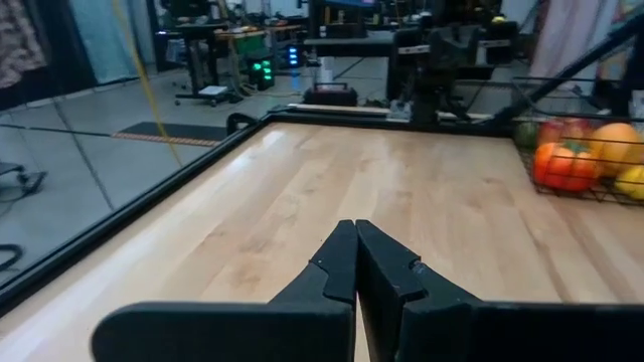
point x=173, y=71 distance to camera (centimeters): 588.3
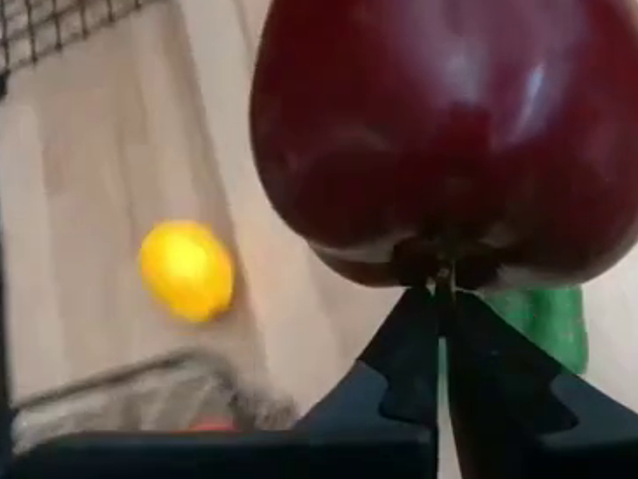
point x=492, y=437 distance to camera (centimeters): 7.2
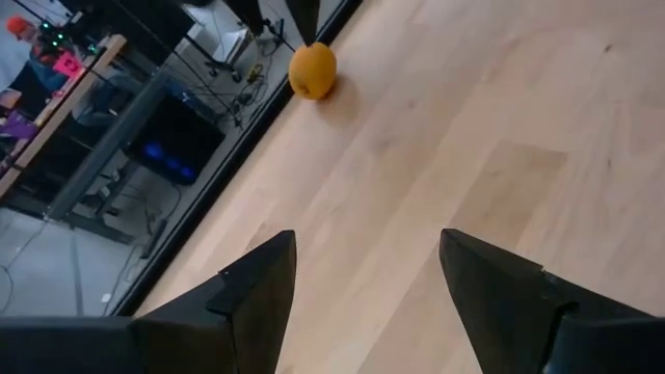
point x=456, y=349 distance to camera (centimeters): 20.6
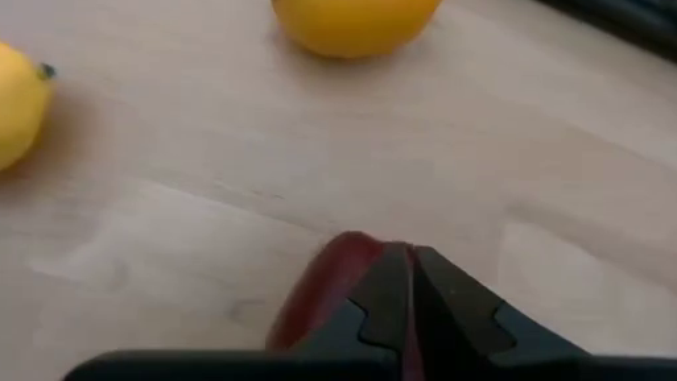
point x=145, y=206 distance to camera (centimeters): 18.7
